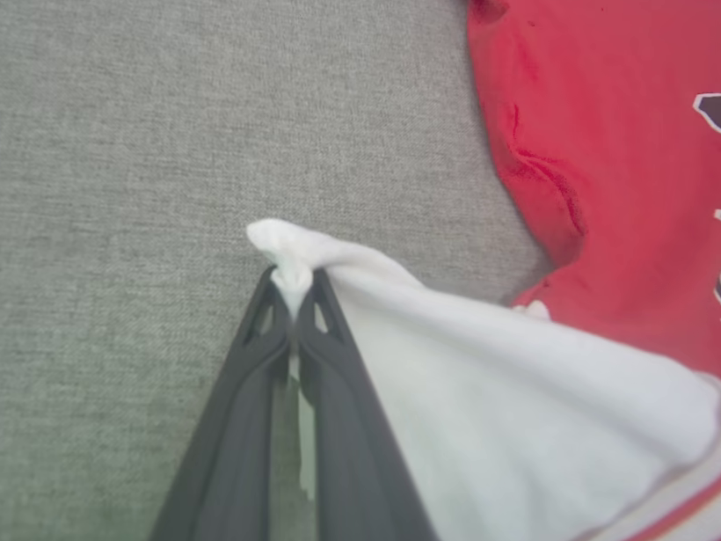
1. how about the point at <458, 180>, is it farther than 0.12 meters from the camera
yes
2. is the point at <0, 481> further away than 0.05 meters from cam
yes
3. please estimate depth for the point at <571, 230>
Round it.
0.16 meters
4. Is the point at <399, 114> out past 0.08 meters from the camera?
yes
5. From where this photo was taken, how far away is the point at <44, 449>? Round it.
0.09 meters
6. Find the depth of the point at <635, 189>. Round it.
0.19 meters
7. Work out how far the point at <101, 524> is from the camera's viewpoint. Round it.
0.09 meters
